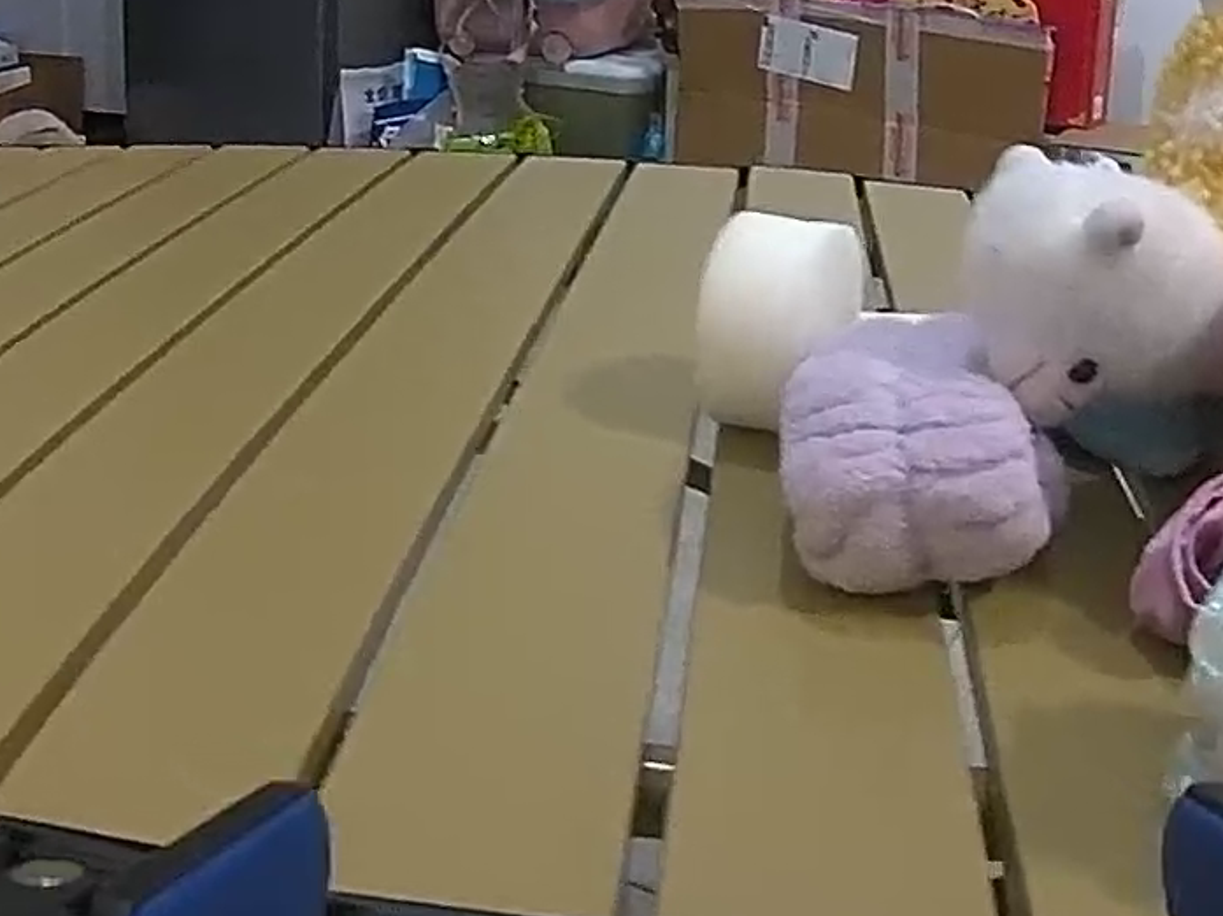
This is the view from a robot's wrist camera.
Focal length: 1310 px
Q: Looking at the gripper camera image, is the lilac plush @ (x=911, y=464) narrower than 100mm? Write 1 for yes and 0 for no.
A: 1
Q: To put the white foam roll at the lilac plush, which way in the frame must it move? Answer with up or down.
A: down
